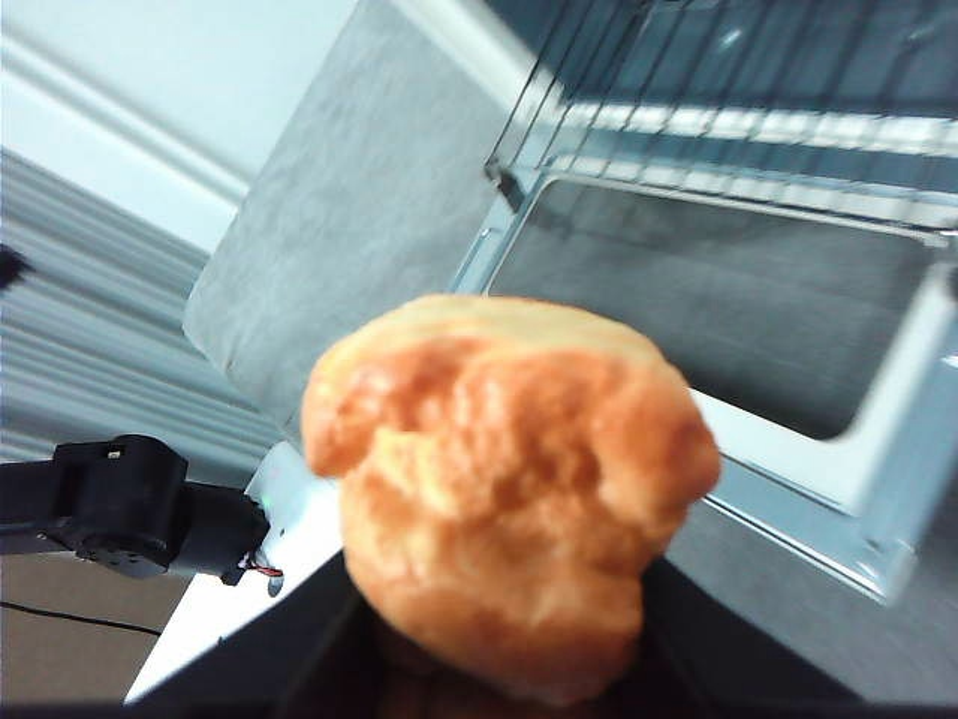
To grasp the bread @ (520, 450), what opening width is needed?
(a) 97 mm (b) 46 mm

b

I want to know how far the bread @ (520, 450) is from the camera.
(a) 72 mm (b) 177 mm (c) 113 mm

a

